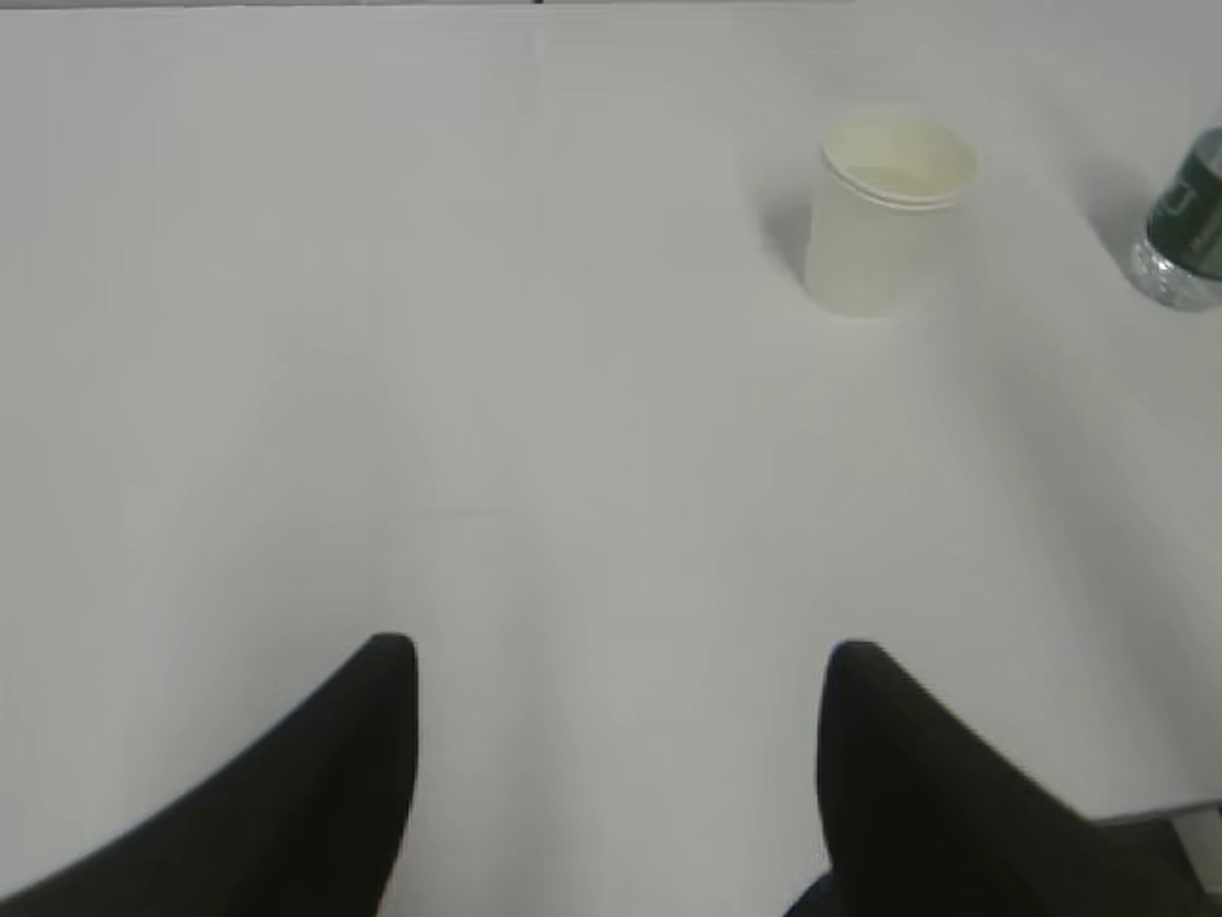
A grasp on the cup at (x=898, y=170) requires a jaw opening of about 2.5 in.
